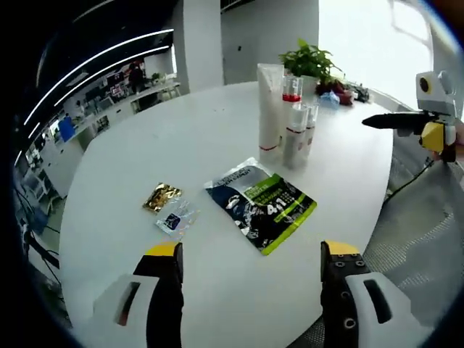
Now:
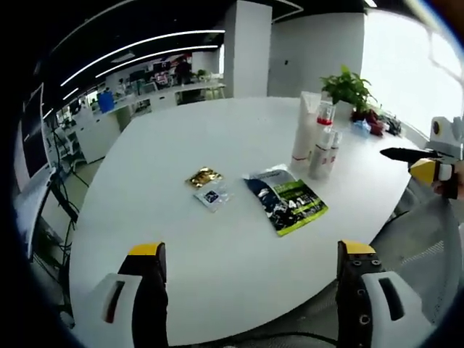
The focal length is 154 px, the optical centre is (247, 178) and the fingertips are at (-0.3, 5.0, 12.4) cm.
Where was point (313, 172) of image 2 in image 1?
[289, 161]
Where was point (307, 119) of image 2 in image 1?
[270, 98]
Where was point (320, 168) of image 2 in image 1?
[297, 155]
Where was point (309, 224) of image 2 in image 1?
[297, 230]
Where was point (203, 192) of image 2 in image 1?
[163, 217]
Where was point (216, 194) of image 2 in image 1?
[177, 217]
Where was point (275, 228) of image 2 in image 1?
[255, 246]
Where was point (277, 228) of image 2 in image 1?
[257, 245]
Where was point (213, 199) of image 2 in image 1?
[175, 224]
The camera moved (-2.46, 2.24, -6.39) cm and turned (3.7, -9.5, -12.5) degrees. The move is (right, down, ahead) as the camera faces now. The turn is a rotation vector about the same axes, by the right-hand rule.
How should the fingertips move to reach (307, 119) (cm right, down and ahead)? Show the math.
Match in image 1: (270, 98)
Lens distortion: too large to triangulate
Estimated depth ≈ 28.5 cm
Right of the camera ≈ 12.4 cm
Down from the camera ≈ -12.0 cm
Offset = (right, down, depth) - fingertips = (12.4, -12.0, 28.5) - (-0.3, 5.0, 12.4) = (12.7, -17.0, 16.1) cm
Would the fingertips close on that exact spot? no
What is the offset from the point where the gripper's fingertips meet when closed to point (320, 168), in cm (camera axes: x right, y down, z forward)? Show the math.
Match in image 1: (297, 155)
Lens distortion: small
With the camera's turn undone = (297, 155) rotated by (-3.7, 9.5, 12.5) degrees = (330, 179)
Shift in y = 179 - 168 = 11 px
Pixels from centre = 179 - 178 = 1 px
Depth = (focal length * move down - pixels from centre * move ahead) / shift = (154 * 2.24 - 1 * (-6.39)) / 11 = (344.96 - (-6.39)) / 11 = 351.35 / 11 = 31.9 cm
Right of the camera ≈ 16.6 cm
Down from the camera ≈ -2.2 cm
Offset = (right, down, depth) - fingertips = (16.6, -2.2, 31.9) - (-0.3, 5.0, 12.4) = (16.9, -7.2, 19.5) cm
Would the fingertips close on that exact spot? no
